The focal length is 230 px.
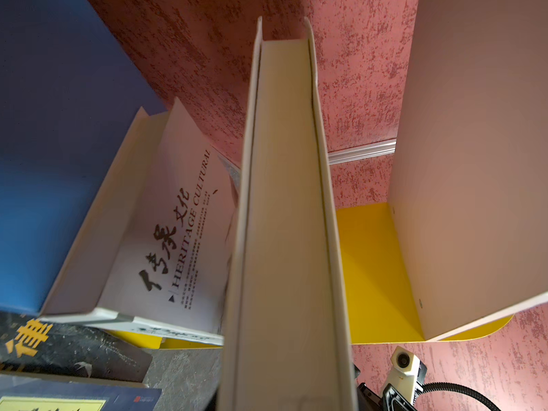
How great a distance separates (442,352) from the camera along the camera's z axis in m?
0.646

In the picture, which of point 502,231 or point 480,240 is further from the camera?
point 480,240

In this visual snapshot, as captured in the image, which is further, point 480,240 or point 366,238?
point 366,238

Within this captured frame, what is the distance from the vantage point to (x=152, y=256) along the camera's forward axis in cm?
16.1

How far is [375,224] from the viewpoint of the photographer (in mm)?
378

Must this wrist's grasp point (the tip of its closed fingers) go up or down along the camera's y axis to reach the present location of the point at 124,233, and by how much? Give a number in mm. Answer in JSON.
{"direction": "up", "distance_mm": 34}

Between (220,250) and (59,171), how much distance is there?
0.140 meters

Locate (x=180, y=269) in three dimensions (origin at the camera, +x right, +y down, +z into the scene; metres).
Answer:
(-0.073, 0.047, 0.186)

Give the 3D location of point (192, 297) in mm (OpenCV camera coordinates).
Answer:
(-67, 71, 195)

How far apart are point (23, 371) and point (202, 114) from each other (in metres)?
0.468

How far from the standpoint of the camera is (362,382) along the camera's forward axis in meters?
0.073

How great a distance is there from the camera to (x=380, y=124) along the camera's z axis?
0.645 meters

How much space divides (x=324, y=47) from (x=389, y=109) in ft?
0.944

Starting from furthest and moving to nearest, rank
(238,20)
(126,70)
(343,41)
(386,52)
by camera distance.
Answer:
(386,52) > (343,41) > (238,20) > (126,70)

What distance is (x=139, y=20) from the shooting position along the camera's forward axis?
0.326 m

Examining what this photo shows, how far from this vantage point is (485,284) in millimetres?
139

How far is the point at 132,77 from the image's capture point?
0.218m

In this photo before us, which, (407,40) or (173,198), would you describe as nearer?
(173,198)

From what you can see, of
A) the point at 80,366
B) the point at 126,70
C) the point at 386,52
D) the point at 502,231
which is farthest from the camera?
the point at 386,52

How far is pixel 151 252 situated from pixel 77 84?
12.4 cm

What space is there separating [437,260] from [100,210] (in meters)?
0.280

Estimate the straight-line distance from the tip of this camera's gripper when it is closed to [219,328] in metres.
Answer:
0.158

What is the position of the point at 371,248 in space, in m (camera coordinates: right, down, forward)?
(0.156, 0.064, 0.361)

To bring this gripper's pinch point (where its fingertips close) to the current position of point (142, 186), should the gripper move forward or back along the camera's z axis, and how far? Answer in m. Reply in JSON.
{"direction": "forward", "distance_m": 0.069}

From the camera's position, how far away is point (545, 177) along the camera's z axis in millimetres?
88

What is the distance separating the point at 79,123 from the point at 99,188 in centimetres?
4.3

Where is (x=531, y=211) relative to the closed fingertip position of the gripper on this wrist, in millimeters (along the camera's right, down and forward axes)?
(111, -48, 3)
